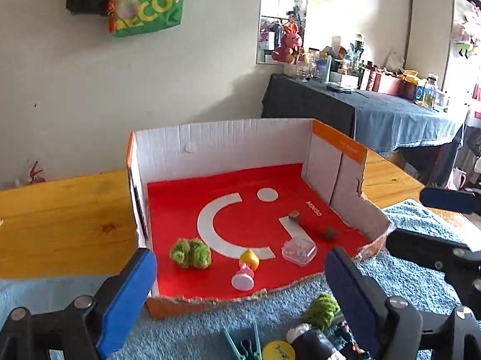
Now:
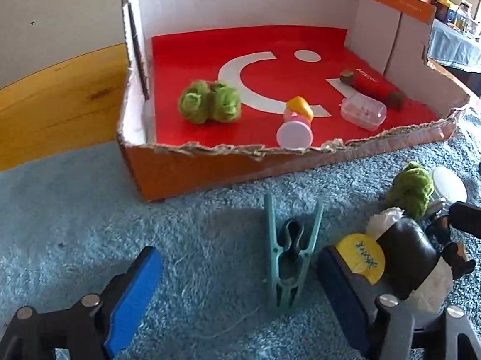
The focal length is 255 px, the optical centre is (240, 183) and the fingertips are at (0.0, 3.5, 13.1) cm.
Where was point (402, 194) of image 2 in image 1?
[312, 314]
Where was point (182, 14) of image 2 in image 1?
[170, 166]
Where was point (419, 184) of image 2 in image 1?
[323, 308]
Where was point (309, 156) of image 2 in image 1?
[249, 298]
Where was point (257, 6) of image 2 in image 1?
[228, 155]
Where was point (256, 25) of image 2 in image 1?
[228, 170]
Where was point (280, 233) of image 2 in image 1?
[239, 347]
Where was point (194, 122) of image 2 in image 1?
[181, 267]
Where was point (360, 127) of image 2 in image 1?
[295, 264]
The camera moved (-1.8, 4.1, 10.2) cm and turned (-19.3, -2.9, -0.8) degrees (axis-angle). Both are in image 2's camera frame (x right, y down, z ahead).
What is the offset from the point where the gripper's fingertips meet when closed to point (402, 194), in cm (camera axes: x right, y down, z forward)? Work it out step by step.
In image 1: (312, 314)
Lens distortion: too large to triangulate
Depth ≈ 12.6 cm
Right of the camera ≈ 9.4 cm
Down from the camera ≈ 0.6 cm
From the fingertips = (right, down, depth) - fingertips = (9.4, 0.6, 12.6) - (0.0, 3.5, 13.1) = (9.4, -2.9, -0.5) cm
Is that point where the fingertips would close? no
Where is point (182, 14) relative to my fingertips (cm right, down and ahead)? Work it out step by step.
In image 1: (170, 166)
Lens distortion: too large to triangulate
Depth ≈ 22.6 cm
Right of the camera ≈ -6.2 cm
Down from the camera ≈ -18.3 cm
From the fingertips = (right, down, depth) - fingertips = (-6.2, -18.3, 22.6) - (0.0, 3.5, 13.1) = (-6.2, -21.8, 9.5) cm
Is that point where the fingertips would close? no
